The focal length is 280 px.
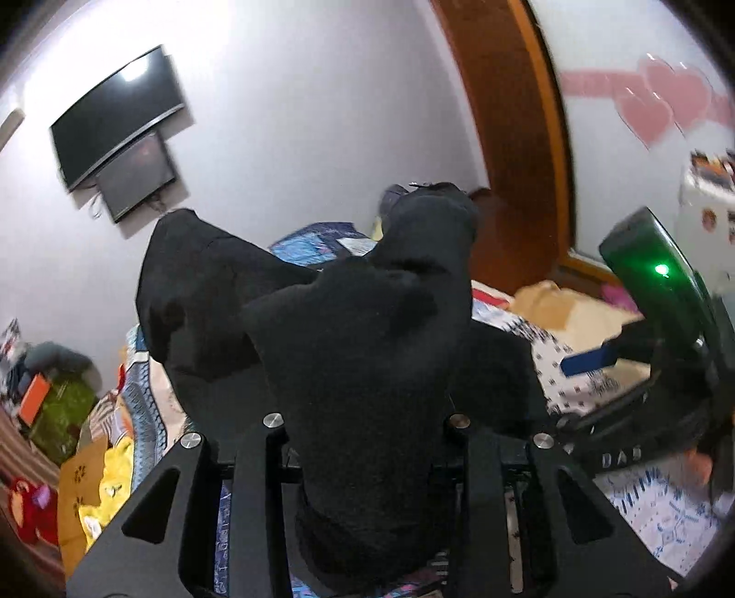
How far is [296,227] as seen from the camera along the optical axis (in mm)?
1402

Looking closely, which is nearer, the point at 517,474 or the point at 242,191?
the point at 517,474

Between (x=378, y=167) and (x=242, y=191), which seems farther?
(x=378, y=167)

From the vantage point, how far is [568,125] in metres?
0.68

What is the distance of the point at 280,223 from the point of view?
1355 millimetres

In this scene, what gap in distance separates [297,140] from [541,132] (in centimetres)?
140.5

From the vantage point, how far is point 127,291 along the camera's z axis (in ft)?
3.38

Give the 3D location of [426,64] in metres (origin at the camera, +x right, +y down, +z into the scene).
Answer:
(0.380, -1.519, 1.337)

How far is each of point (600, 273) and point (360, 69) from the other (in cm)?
156.4

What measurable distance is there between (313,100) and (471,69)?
3.631 feet

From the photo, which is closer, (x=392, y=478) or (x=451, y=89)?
(x=392, y=478)

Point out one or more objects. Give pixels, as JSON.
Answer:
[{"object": "TV", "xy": [115, 111]}, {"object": "large black garment", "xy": [363, 350]}]

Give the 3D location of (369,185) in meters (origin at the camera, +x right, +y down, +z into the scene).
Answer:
(0.009, -0.637, 1.512)

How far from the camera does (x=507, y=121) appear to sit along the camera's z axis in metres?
1.40

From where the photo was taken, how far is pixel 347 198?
1.48 m

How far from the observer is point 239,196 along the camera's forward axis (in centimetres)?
119.4

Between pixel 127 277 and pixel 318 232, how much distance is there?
1.11 m

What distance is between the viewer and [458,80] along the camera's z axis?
1.49 m
